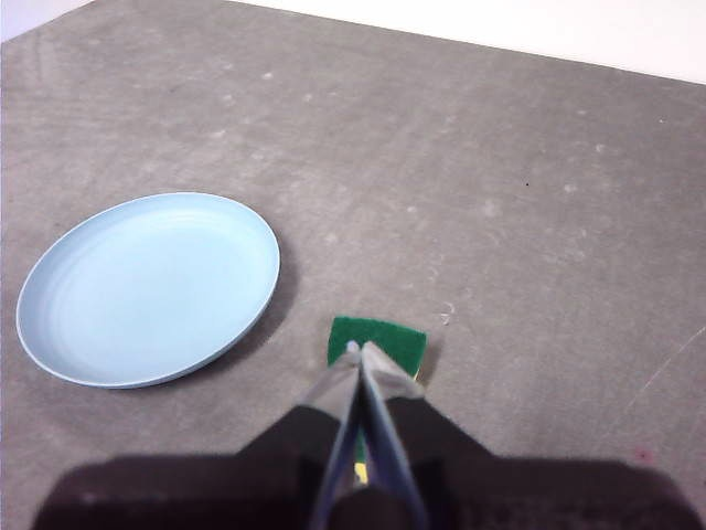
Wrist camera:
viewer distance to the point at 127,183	51.8 cm
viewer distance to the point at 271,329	39.0 cm
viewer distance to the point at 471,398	34.6 cm
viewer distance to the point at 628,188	49.2 cm
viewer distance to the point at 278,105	61.5 cm
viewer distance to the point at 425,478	6.6 cm
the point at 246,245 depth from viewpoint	43.8 cm
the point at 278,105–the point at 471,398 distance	43.3 cm
